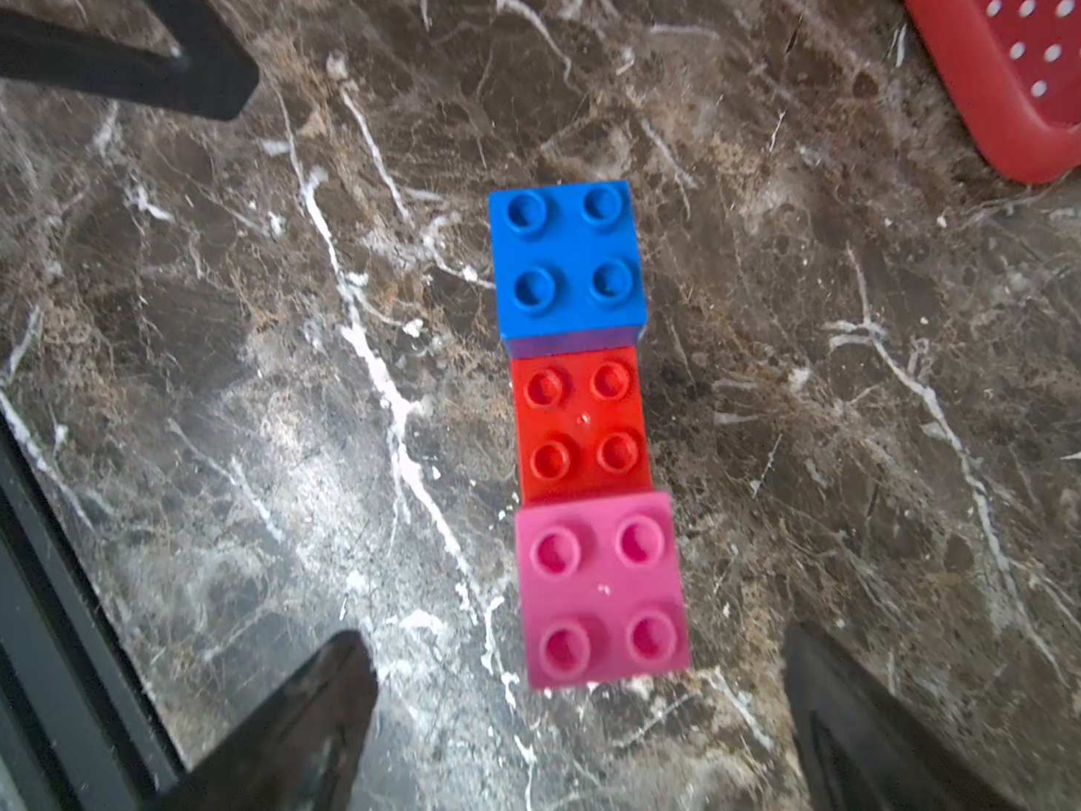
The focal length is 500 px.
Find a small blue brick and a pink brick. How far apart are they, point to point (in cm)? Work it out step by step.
Small blue brick: at (572, 305), depth ≈ 10.5 cm
Pink brick: at (596, 550), depth ≈ 9.8 cm
Gap across the image ≈ 4.6 cm
Depth gap = 10.5 - 9.8 = 0.7 cm
Straight-line distance = sqrt(gap across the image^2 + depth gap^2) = sqrt(4.6^2 + 0.7^2) = 4.7 cm
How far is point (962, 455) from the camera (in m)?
0.260
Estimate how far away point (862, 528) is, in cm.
25.3
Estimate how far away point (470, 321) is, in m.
0.262
